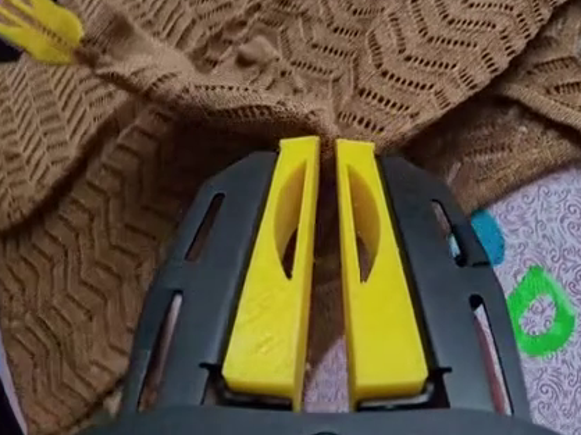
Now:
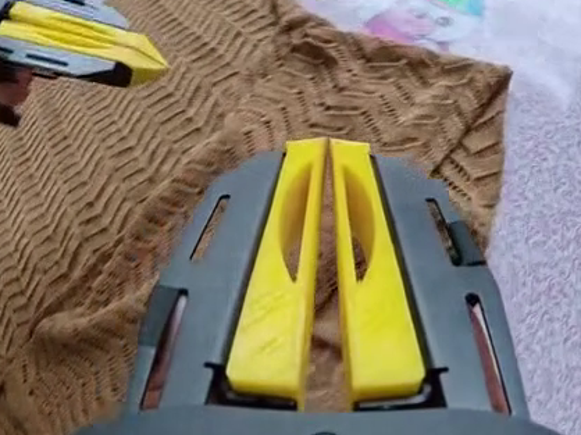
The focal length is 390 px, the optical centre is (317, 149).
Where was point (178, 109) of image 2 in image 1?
out of view
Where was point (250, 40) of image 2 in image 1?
out of view
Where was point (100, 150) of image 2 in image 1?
out of view
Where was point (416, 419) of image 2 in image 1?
on the gripper
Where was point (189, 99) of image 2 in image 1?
out of view
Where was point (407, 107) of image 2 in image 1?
out of view
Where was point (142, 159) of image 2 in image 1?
out of view
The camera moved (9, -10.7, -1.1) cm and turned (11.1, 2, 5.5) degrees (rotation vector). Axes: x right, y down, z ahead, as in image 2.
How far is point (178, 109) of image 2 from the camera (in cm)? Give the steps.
Match in image 1: out of view, so can't triangulate
Depth ~ 32.5 cm
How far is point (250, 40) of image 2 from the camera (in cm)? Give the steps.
Match in image 1: out of view, so can't triangulate
Depth ~ 34.3 cm
